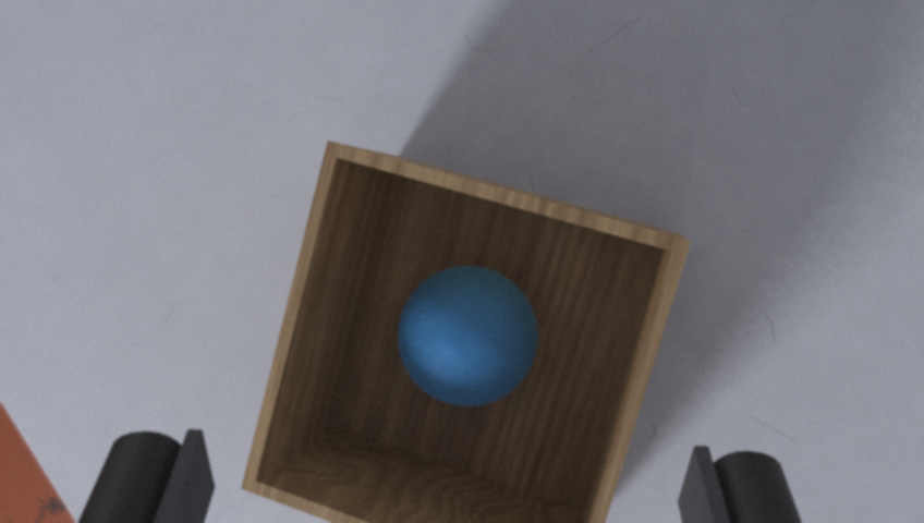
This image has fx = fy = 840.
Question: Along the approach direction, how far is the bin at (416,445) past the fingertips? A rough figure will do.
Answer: 10 cm

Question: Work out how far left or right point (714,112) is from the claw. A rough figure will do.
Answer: 7 cm right

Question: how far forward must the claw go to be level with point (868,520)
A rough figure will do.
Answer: 8 cm

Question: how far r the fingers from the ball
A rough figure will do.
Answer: 11 cm

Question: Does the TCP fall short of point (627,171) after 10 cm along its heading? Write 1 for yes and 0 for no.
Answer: 1

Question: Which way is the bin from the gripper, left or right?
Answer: left

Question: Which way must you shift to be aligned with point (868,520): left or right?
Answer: right

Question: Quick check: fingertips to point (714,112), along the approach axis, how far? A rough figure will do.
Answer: 15 cm

